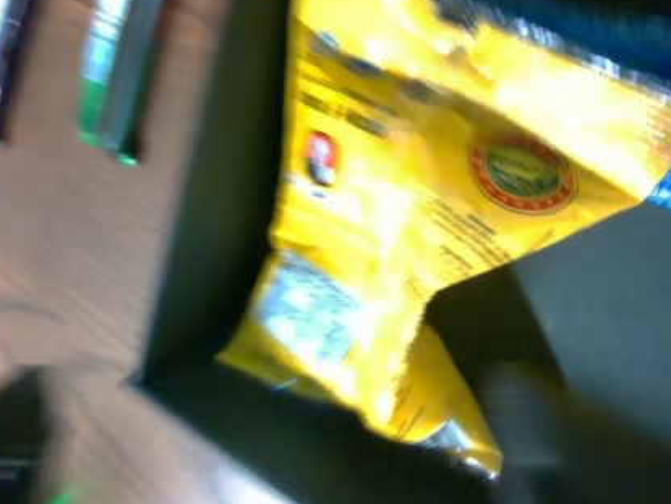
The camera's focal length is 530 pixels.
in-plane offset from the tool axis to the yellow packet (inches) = right by 2.2 and up by 1.1
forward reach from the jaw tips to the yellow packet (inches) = 2.7
